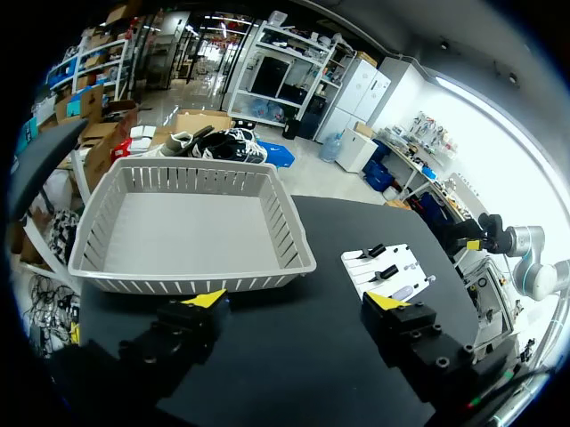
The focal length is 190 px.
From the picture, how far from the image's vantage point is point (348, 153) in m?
2.68

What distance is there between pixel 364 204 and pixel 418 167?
267.3 centimetres

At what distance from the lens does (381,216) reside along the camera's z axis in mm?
608

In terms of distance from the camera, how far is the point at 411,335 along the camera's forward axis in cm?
6.0

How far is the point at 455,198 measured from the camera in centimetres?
216.4

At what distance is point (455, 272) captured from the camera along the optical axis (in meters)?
0.61

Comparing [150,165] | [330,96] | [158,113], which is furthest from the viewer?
[330,96]

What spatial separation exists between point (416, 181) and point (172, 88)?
5.74 meters

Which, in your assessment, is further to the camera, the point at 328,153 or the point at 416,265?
the point at 328,153

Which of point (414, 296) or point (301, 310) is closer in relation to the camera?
point (301, 310)

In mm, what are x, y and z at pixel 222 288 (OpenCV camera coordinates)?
(-99, 85, 221)

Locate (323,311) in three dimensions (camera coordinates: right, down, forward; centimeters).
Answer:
(4.2, 14.7, 28.8)

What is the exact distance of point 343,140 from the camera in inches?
105.68

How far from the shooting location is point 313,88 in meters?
2.48

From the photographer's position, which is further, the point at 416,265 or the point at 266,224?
the point at 416,265

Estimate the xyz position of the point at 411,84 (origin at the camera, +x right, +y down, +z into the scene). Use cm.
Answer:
(225.3, -280.5, 244.7)

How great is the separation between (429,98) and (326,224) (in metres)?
4.10

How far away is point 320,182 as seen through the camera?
87.91 inches

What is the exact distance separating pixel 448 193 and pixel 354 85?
2.37m

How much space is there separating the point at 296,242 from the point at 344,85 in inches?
132.43

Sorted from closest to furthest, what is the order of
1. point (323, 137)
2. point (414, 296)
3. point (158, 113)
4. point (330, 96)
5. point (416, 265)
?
point (414, 296), point (416, 265), point (158, 113), point (330, 96), point (323, 137)

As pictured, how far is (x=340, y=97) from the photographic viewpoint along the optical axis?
2621mm

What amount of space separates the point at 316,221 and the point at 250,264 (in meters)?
0.20
